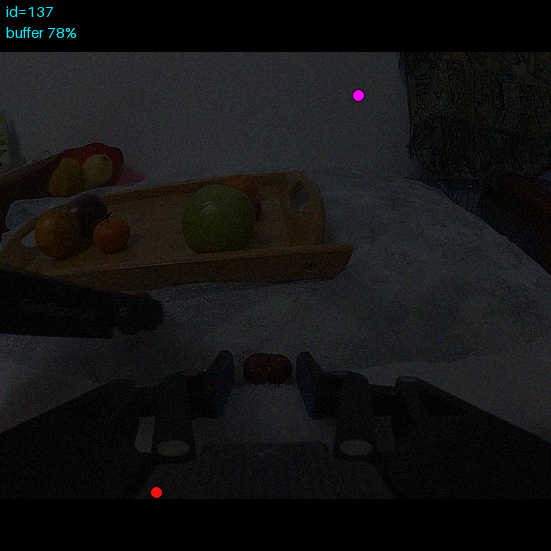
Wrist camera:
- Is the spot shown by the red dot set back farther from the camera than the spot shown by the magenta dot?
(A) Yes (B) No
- B
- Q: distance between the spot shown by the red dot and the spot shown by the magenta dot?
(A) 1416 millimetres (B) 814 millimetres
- B
